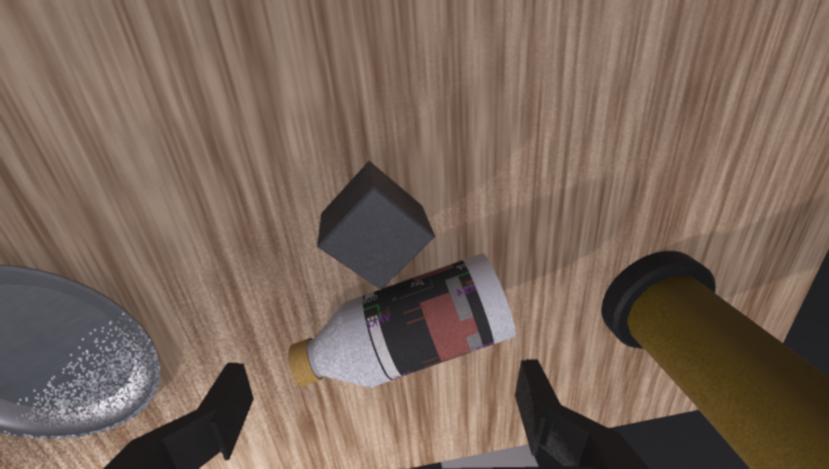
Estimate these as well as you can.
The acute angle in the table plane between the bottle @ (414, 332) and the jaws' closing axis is 18 degrees.
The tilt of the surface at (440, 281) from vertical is 8 degrees.
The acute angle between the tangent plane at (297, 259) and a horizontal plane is 0 degrees.
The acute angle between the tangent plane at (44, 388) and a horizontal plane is 0 degrees.
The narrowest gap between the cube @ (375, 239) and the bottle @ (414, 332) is 17 mm.
